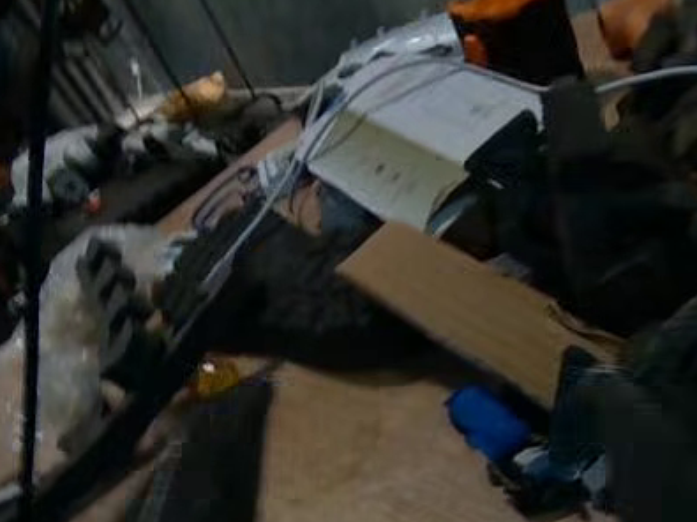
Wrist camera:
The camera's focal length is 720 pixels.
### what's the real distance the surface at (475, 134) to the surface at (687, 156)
Close to 10.1 centimeters.

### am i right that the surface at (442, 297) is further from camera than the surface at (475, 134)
no

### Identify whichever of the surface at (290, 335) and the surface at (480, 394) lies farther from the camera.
The surface at (290, 335) is further.

